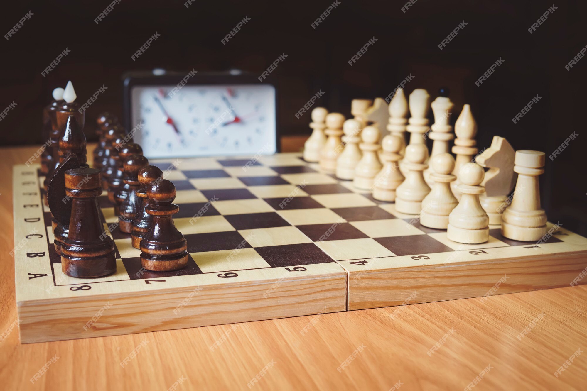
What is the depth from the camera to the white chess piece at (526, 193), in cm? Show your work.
Edge pixels: (528, 150), (523, 241)
Real size parallel to the image plane: about 5.9 cm
Apparent size = sqrt((528 - 523)^2 + (241 - 150)^2) = 91 px
Focal length: about 970 px
Distance = focal length * real size / apparent size = 970 * 5.9 / 91 = 62.9 cm
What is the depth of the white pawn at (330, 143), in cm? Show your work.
Edge pixels: (337, 112), (328, 172)
Real size parallel to the image plane: about 5.4 cm
Apparent size = sqrt((337 - 328)^2 + (172 - 112)^2) = 61 px
Distance = focal length * real size / apparent size = 970 * 5.4 / 61 = 85.9 cm
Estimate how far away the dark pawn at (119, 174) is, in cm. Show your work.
Edge pixels: (134, 143), (111, 202)
Real size parallel to the image plane: about 4.5 cm
Apparent size = sqrt((134 - 111)^2 + (202 - 143)^2) = 63 px
Distance = focal length * real size / apparent size = 970 * 4.5 / 63 = 69.3 cm
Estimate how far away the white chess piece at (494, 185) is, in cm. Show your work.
Edge pixels: (493, 137), (501, 222)
Real size parallel to the image plane: about 5.7 cm
Apparent size = sqrt((501 - 493)^2 + (222 - 137)^2) = 85 px
Distance = focal length * real size / apparent size = 970 * 5.7 / 85 = 65.0 cm
